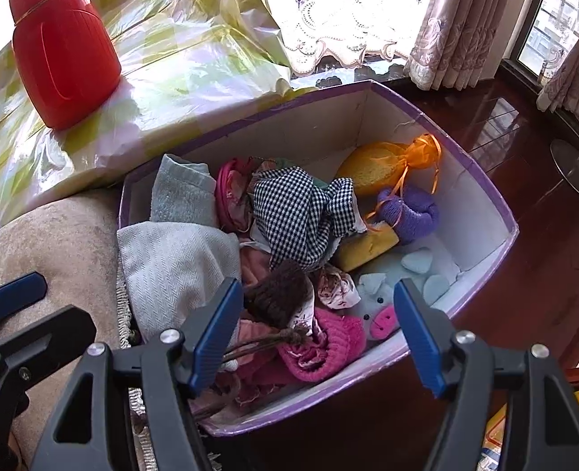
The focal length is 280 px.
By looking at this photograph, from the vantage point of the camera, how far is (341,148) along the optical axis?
36.5 cm

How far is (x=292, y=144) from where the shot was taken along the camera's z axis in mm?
321

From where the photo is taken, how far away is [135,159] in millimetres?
220

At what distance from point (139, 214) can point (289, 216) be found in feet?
0.48

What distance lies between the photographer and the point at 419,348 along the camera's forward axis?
3.19 inches

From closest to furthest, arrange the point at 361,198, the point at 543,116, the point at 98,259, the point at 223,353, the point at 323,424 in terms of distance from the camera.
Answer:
the point at 223,353 < the point at 98,259 < the point at 361,198 < the point at 323,424 < the point at 543,116

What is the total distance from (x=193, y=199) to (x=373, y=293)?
0.18 metres

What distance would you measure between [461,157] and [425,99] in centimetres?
116.6

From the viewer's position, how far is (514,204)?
0.82 metres

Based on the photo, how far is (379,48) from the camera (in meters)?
0.97

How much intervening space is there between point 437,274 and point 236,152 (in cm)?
26.1

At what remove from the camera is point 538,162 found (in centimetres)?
91.2

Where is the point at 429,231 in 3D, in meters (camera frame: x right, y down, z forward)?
(0.143, -0.002, 0.256)

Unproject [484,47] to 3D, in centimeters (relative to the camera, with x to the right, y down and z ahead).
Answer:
(88.0, -85.5, 79.5)

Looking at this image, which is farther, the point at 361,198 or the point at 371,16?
the point at 371,16

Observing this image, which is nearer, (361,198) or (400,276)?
(400,276)

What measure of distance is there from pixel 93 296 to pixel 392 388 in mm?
742

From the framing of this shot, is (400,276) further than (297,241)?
Yes

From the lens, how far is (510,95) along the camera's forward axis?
3.772 ft

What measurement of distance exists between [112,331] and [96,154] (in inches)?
6.58

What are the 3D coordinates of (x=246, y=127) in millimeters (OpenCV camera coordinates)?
(-46, -110, 266)

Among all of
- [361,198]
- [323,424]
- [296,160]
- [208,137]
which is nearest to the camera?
[208,137]

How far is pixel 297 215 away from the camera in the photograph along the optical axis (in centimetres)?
23.0
